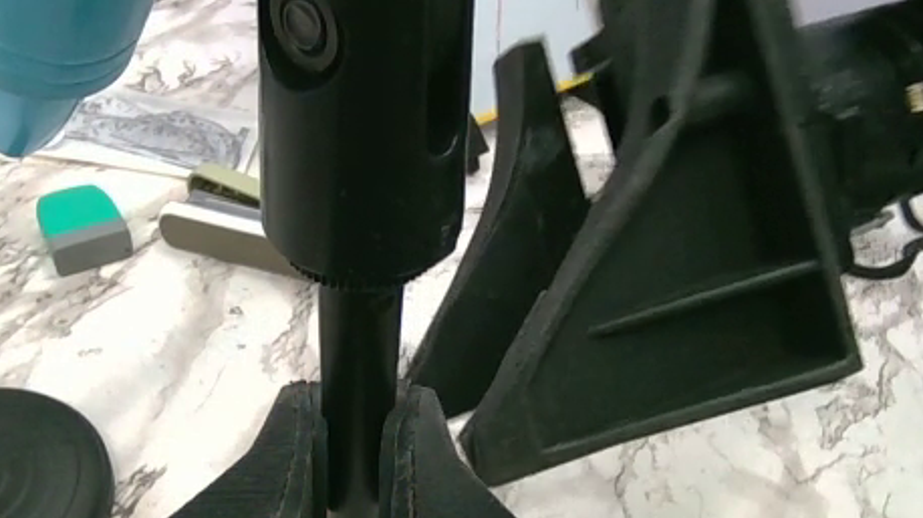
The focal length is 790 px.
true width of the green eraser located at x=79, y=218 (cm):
4.2
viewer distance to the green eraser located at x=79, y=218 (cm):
44.4
